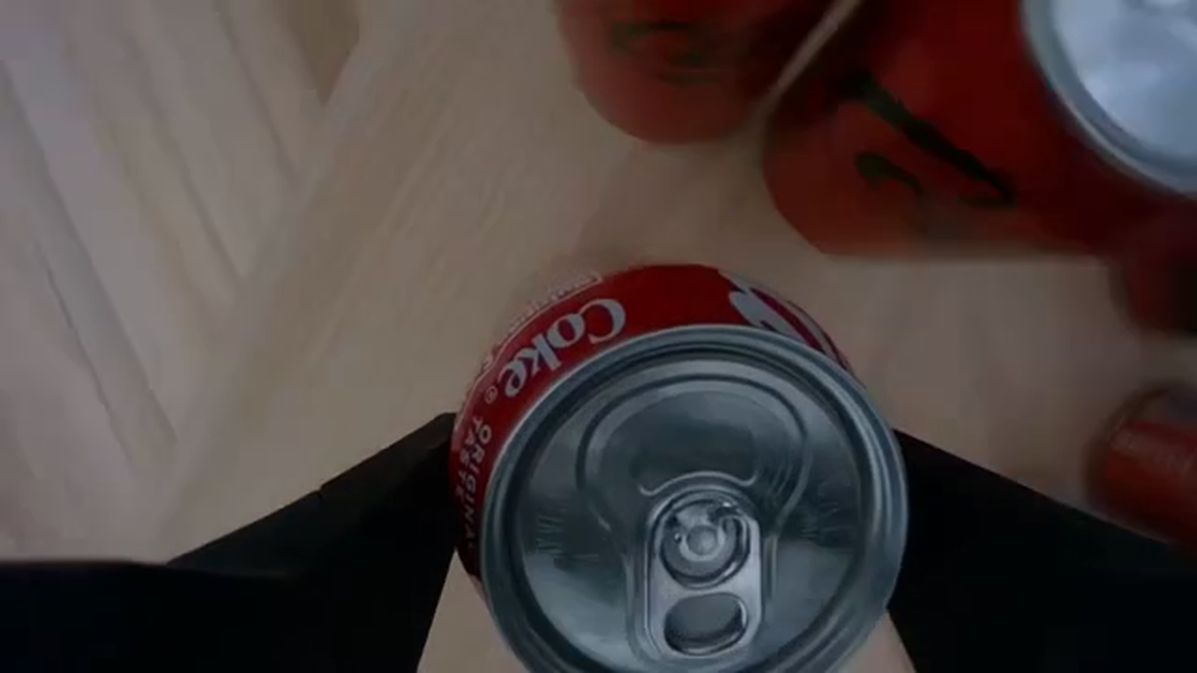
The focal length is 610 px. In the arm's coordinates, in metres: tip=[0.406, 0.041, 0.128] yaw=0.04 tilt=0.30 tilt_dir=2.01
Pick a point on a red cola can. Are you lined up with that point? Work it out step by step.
Red cola can: at (982, 124)
Where the gripper would land: (658, 447)
Offset right in the picture ≈ 0.045 m
Offset up in the picture ≈ 0.051 m
Picture right, in the arm's axes = (cos(yaw), sin(yaw)) = (cos(0.04), sin(0.04)) = (0.999, 0.040)
Picture up, in the arm's axes = (-sin(yaw), cos(yaw)) = (-0.040, 0.999)
Move = offset right × picture right + offset up × picture up = 0.045 × (0.999, 0.040) + 0.051 × (-0.040, 0.999) = (0.043, 0.053) m
Goal = tip + move = (0.406, 0.041) + (0.043, 0.053) = (0.449, 0.094) m
Distance to move = √(0.043² + 0.053²) = 0.068 m
Lined up (within 0.02 m)? 0.068 ≥ 0.02, so no
